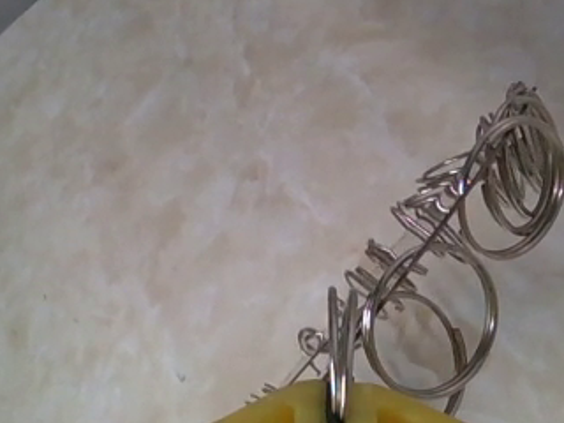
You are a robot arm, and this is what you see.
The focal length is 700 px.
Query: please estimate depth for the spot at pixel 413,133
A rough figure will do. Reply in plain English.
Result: The spot at pixel 413,133 sits about 33 cm away.
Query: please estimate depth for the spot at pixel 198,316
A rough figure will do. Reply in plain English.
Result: The spot at pixel 198,316 sits about 35 cm away.
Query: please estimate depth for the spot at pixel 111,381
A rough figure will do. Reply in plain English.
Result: The spot at pixel 111,381 sits about 36 cm away.
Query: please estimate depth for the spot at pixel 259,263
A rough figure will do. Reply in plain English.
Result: The spot at pixel 259,263 sits about 34 cm away.
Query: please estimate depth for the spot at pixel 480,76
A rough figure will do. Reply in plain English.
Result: The spot at pixel 480,76 sits about 32 cm away.
